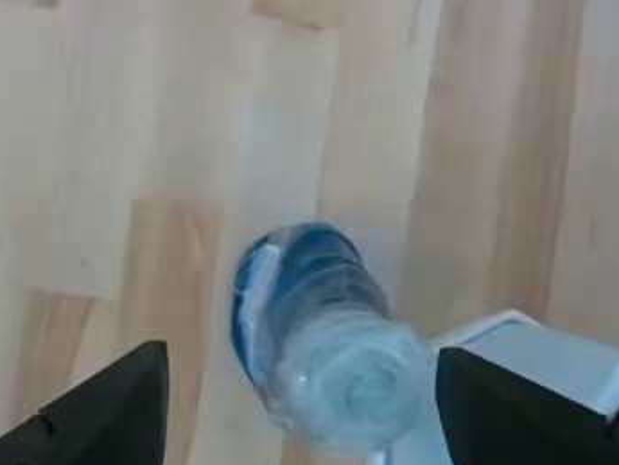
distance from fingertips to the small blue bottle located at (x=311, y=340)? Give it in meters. 0.019
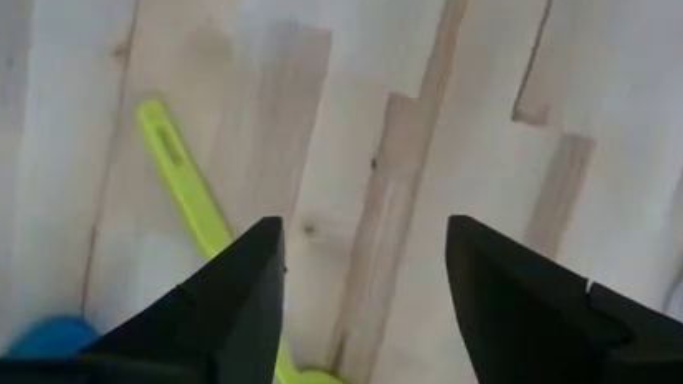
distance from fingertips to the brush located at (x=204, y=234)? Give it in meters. 0.156
